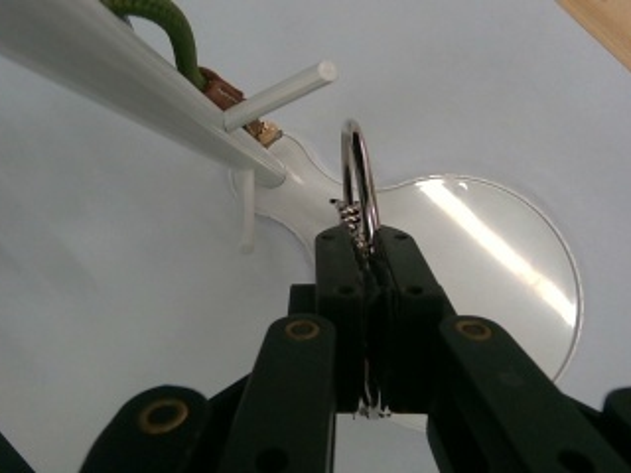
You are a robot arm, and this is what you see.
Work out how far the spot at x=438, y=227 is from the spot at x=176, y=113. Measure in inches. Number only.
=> 7.7
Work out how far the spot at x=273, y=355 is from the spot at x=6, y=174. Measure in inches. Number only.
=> 13.9
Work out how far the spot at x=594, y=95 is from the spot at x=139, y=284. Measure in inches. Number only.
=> 13.3
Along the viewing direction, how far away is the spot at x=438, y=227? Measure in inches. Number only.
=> 10.9
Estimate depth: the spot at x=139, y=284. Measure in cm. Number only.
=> 31.6
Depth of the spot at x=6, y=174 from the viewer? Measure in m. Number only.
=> 0.328
